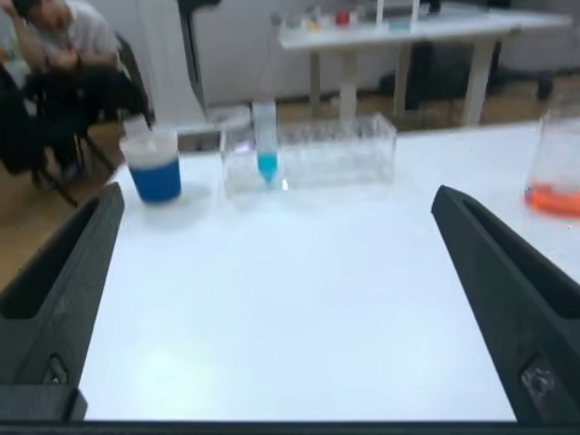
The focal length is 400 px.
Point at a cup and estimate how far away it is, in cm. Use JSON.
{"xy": [148, 148], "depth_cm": 50.4}
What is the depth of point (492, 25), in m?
1.711
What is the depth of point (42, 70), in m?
2.138
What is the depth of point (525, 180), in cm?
52.5
